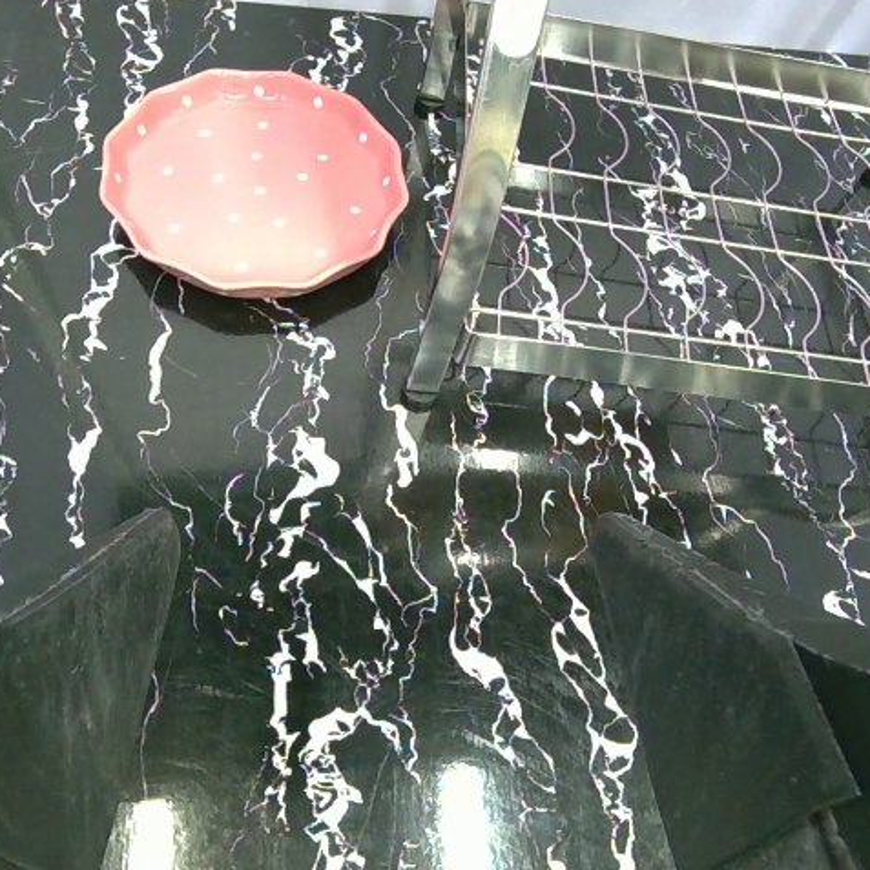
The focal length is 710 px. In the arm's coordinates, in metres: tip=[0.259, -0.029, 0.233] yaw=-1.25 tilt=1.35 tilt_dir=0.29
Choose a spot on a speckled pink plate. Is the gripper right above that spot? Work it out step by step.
Speckled pink plate: pixel (258, 185)
Where the gripper would land: (333, 691)
Gap right in the picture: about -0.069 m
Gap up in the picture: about 0.317 m
Picture right, in the arm's axes = (cos(yaw), sin(yaw)) = (cos(-1.25), sin(-1.25)) = (0.315, -0.949)
Picture up, in the arm's axes = (-sin(yaw), cos(yaw)) = (0.949, 0.315)
Move = gap right * picture right + gap up * picture up = -0.069 * (0.315, -0.949) + 0.317 * (0.949, 0.315) = (0.279, 0.165) m
Target = tip + move = (0.259, -0.029) + (0.279, 0.165) = (0.538, 0.136) m
Length of the move = sqrt(0.279^2 + 0.165^2) = 0.324 m
Lined up (within 0.02 m)? 0.324 >= 0.02, so no
